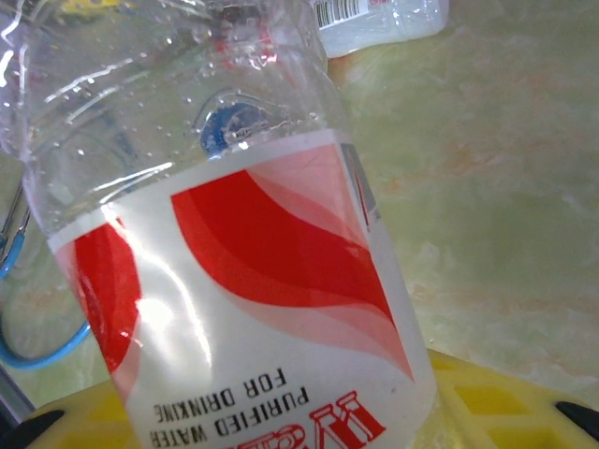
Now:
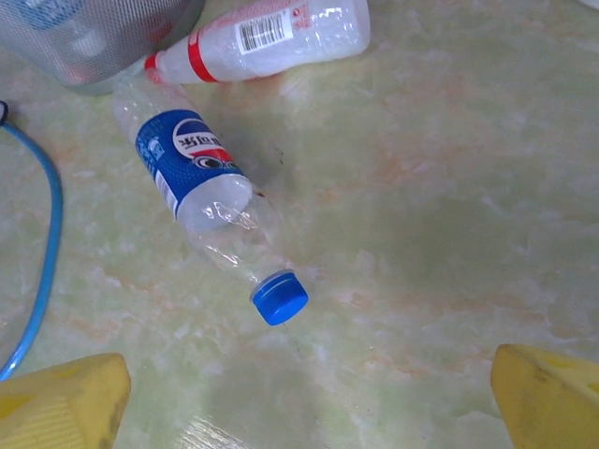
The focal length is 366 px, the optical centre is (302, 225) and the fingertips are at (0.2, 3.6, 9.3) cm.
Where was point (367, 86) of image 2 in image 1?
[440, 73]
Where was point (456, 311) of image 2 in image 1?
[525, 311]
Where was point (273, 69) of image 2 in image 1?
[344, 50]
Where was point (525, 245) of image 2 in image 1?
out of view
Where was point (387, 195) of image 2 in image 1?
[457, 187]
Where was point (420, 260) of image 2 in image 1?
[489, 256]
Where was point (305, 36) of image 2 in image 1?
[381, 13]
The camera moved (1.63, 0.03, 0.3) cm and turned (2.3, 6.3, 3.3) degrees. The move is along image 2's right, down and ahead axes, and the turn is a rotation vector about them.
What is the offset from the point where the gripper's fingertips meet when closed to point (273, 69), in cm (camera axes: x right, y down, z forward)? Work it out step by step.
Match in image 1: (344, 50)
Lens distortion: small
With the camera's turn undone = (344, 50) rotated by (-2.3, -6.3, -3.3) degrees = (294, 68)
Shift in x = 294 - 273 = 21 px
Pixels from centre = 294 - 302 = -8 px
Depth = (focal length × move right - pixels from centre × move ahead) / shift = (366 × 1.63 - (-8) × 0.3) / 21 = (596.58 - (-2.4)) / 21 = 598.98 / 21 = 28.5 cm
Right of the camera = (x - centre x) × depth / focal length = (273 - 302) × 28.5 / 366 = -2.3 cm
Down from the camera = (y - centre y) × depth / focal length = (69 - 225) × 28.5 / 366 = -12.1 cm
From the fingertips = (right, down, depth) - fingertips = (-2.3, -12.1, 28.5) - (0.2, 3.6, 9.3) = (-2.5, -15.7, 19.2) cm
Between the fingers? no
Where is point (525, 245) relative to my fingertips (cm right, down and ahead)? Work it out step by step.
Match in image 1: out of view, so can't triangulate
Depth by eye ≈ 21.9 cm
Right of the camera ≈ 13.5 cm
Down from the camera ≈ 1.2 cm
From the fingertips = (right, down, depth) - fingertips = (13.5, 1.2, 21.9) - (0.2, 3.6, 9.3) = (13.3, -2.4, 12.6) cm
Between the fingers? no
